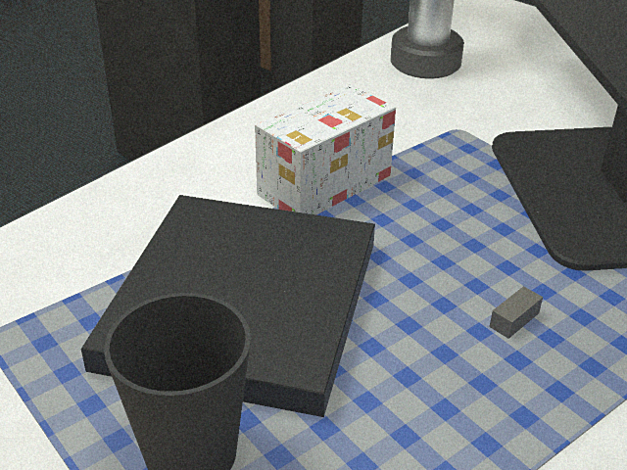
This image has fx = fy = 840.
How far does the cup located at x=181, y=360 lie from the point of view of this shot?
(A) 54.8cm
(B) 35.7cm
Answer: A
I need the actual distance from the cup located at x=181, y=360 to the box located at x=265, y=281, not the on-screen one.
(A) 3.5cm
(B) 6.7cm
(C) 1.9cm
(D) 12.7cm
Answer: D
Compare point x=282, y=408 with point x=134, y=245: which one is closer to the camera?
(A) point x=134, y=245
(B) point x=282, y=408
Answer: B
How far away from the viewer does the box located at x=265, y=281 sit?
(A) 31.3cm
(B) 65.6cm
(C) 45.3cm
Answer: B
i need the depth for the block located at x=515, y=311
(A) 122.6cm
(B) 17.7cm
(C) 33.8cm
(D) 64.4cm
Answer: D
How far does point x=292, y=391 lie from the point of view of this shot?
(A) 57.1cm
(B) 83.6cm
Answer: A
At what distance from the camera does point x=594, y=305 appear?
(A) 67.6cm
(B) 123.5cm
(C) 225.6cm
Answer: A
